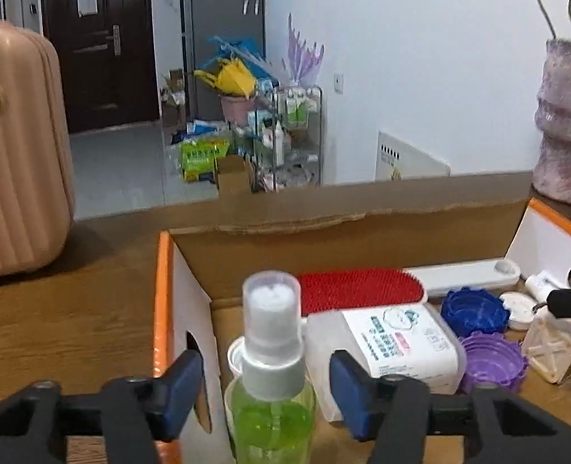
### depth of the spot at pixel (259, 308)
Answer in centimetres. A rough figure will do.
About 12 centimetres

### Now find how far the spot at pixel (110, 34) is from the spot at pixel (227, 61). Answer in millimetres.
About 2182 millimetres

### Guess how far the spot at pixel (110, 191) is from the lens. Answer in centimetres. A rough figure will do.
About 268 centimetres

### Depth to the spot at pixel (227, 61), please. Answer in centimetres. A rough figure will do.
About 248 centimetres

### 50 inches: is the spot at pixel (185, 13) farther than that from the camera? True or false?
True

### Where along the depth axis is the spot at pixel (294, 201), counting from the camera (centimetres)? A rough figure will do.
About 51 centimetres

